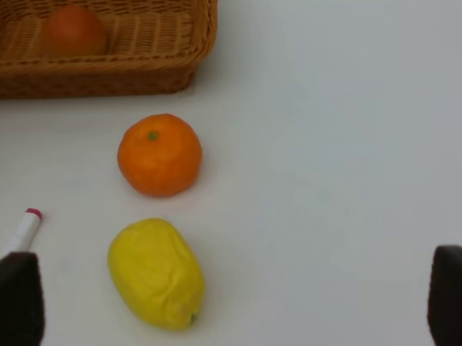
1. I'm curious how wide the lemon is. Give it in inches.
Roughly 2.2 in.
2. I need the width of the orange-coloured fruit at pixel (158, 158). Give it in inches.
Best guess: 2.7 in.
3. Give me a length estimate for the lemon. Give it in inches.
Best guess, 3.2 in.
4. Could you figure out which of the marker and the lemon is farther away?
The marker is farther.
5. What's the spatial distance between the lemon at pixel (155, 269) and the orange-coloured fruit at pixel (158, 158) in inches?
They're about 3.9 in apart.
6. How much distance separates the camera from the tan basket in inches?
Close to 25.2 in.
